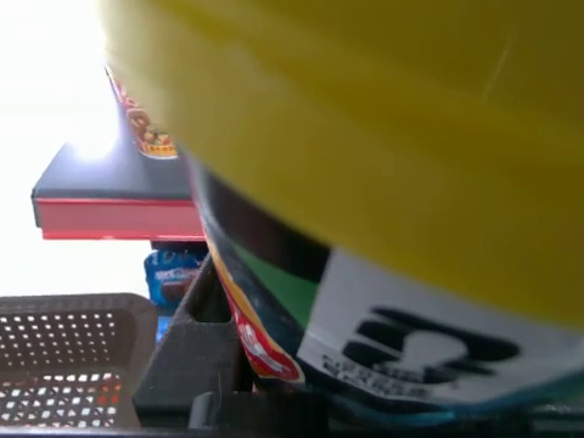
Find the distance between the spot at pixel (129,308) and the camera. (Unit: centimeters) 34.2 cm.
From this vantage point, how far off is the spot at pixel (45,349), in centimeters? 34.6 cm.
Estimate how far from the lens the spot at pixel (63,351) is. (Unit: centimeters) 34.8 cm.
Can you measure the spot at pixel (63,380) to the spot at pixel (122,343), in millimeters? 63 mm.
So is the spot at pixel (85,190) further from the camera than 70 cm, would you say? No.
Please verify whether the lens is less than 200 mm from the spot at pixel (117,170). No.
